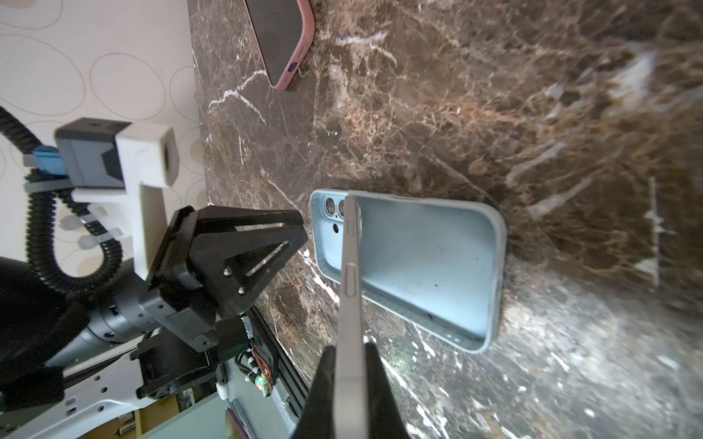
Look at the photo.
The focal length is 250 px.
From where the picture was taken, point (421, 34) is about 0.13 m away.
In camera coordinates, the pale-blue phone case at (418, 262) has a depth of 0.15 m.
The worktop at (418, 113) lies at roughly 0.14 m from the camera.
